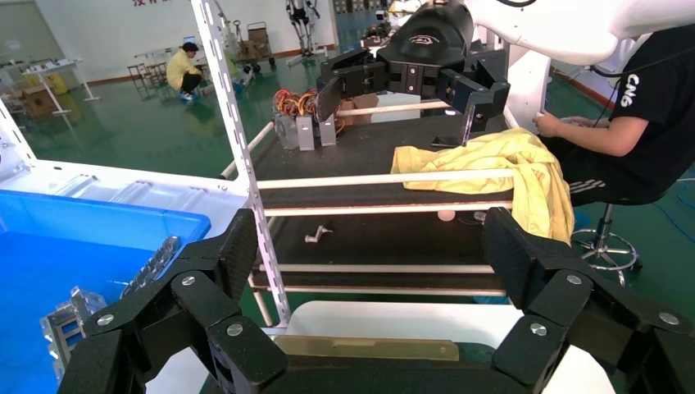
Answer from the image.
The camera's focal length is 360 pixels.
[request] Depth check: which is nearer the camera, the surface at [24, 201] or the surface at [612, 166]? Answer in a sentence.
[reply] The closer one is the surface at [24, 201].
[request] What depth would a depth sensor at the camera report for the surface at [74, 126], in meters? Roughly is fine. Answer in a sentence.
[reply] I'd say 4.6 m.
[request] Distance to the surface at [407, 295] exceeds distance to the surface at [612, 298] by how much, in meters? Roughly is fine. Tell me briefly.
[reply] by 1.2 m
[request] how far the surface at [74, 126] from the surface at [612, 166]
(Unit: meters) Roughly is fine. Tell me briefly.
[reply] About 5.7 m.
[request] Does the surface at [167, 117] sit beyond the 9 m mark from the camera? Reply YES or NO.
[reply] NO
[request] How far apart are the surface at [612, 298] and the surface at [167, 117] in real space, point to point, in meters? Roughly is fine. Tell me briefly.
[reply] ~5.5 m
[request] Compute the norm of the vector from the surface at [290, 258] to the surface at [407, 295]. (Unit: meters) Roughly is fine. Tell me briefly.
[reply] Somewhere around 0.5 m.
